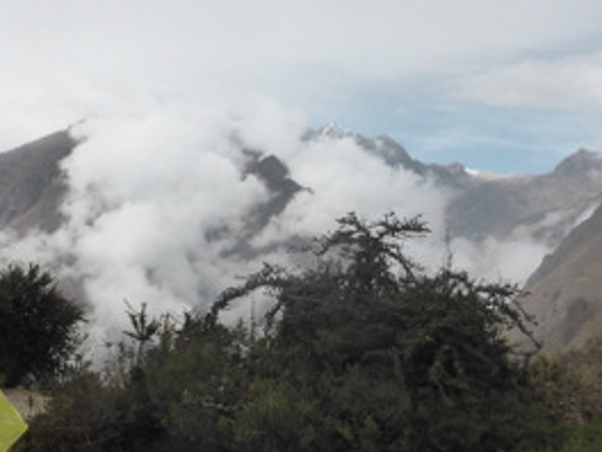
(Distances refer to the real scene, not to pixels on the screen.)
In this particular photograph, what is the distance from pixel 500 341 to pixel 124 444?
589cm

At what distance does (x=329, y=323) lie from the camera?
1176 centimetres

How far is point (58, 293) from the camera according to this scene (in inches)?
1050

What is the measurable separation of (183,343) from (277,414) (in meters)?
4.19

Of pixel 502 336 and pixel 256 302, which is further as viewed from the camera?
pixel 256 302

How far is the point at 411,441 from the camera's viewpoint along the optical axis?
9.94m

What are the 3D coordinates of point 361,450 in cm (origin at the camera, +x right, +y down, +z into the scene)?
(69, 258, 1002)

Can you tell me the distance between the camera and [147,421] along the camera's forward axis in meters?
13.2

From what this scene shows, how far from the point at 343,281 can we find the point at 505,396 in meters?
2.75

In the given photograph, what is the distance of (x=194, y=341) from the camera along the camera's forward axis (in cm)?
1409

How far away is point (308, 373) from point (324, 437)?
4.14 ft

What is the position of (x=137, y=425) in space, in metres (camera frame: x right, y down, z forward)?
(-2.47, 3.03, 13.26)

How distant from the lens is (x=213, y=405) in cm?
1192

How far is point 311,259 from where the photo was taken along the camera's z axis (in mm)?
13369

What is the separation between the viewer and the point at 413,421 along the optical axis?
10.0 m

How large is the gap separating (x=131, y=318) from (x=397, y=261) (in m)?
5.12

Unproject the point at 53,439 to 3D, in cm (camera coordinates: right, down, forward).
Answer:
(-378, 327, 1334)

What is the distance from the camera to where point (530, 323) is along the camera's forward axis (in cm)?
1169

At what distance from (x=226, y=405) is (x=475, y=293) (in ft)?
12.1
